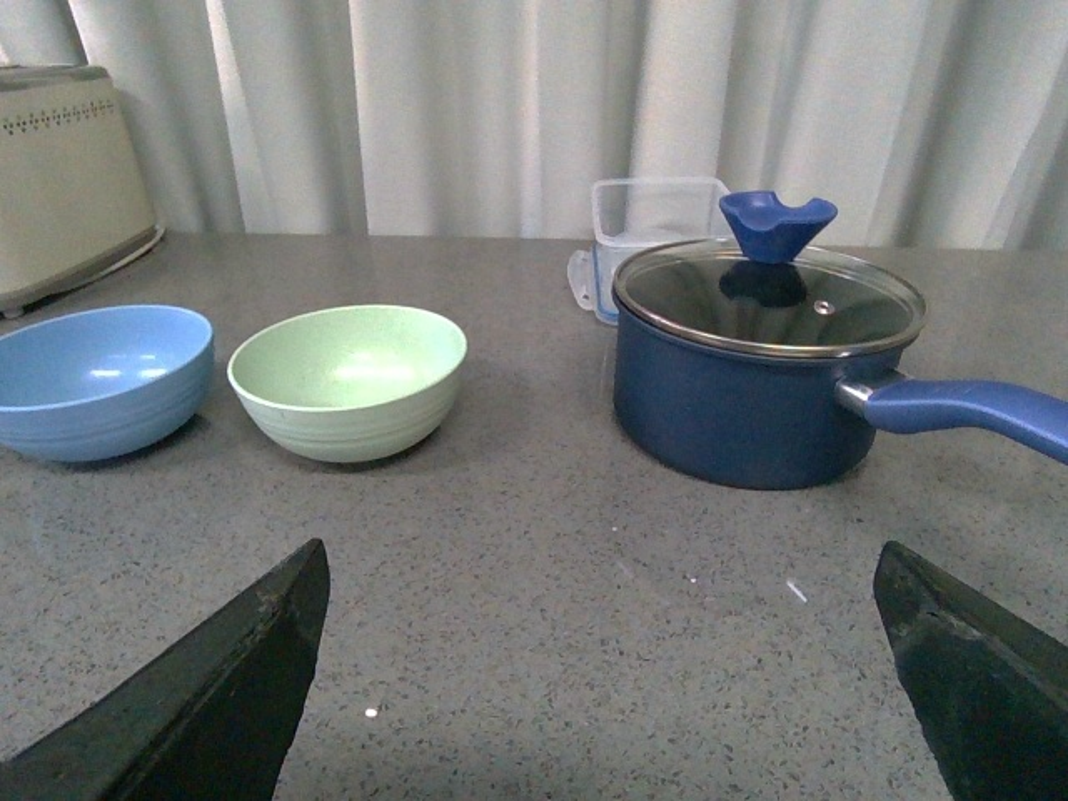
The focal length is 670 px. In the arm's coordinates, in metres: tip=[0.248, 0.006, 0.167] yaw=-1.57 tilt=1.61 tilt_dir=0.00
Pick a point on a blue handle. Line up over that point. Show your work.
Blue handle: pixel (903, 408)
Where the gripper would land: below the picture
Offset right in the picture ≈ 0.153 m
Offset up in the picture ≈ 0.183 m
Picture right, in the arm's axes = (cos(yaw), sin(yaw)) = (cos(-1.57), sin(-1.57)) = (0.001, -1.000)
Picture up, in the arm's axes = (-sin(yaw), cos(yaw)) = (1.000, 0.001)
Move = offset right × picture right + offset up × picture up = 0.153 × (0.001, -1.000) + 0.183 × (1.000, 0.001) = (0.183, -0.153) m
New position = tip + move = (0.248, 0.006) + (0.183, -0.153) = (0.431, -0.147) m
Distance to move = √(0.183² + (-0.153)²) = 0.239 m
Lined up before moving (within 0.02 m)? 0.239 ≥ 0.02, so no
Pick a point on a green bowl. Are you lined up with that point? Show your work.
Green bowl: pixel (351, 382)
Where the gripper would land: below the picture
Offset right in the picture ≈ -0.134 m
Offset up in the picture ≈ 0.318 m
Picture right, in the arm's axes = (cos(yaw), sin(yaw)) = (cos(-1.57), sin(-1.57)) = (0.001, -1.000)
Picture up, in the arm's axes = (-sin(yaw), cos(yaw)) = (1.000, 0.001)
Move = offset right × picture right + offset up × picture up = -0.134 × (0.001, -1.000) + 0.318 × (1.000, 0.001) = (0.318, 0.134) m
New position = tip + move = (0.248, 0.006) + (0.318, 0.134) = (0.566, 0.140) m
Distance to move = √(0.318² + 0.134²) = 0.345 m
Lined up (within 0.02 m)? 0.345 ≥ 0.02, so no
